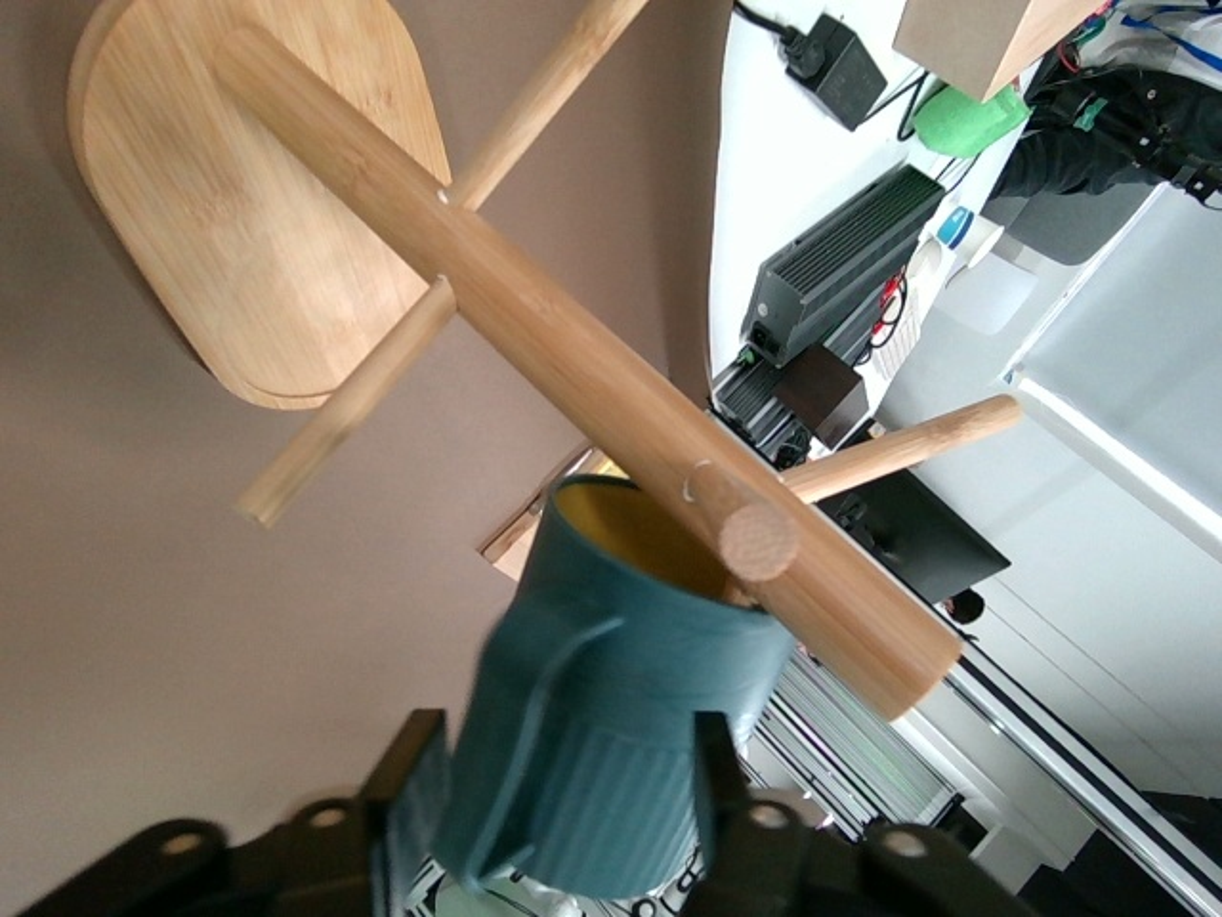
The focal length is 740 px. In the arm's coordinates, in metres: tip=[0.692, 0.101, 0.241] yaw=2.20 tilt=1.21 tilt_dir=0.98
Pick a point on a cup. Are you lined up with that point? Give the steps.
Cup: pixel (617, 640)
Spot straight below the gripper: (534, 705)
Error right in the picture ≈ 0.023 m
Error up in the picture ≈ 0.009 m
Picture right, in the arm's axes = (cos(yaw), sin(yaw)) = (cos(2.20), sin(2.20)) = (-0.589, 0.808)
Picture up, in the arm's axes = (-sin(yaw), cos(yaw)) = (-0.808, -0.589)
Move = error right · picture right + error up · picture up = 0.023 · (-0.589, 0.808) + 0.009 · (-0.808, -0.589) = (-0.021, 0.013) m
New position = tip + move = (0.692, 0.101) + (-0.021, 0.013) = (0.671, 0.114) m
Length of the move = √((-0.021)² + 0.013²) = 0.025 m
Lined up (within 0.02 m)? 0.025 ≥ 0.02, so no
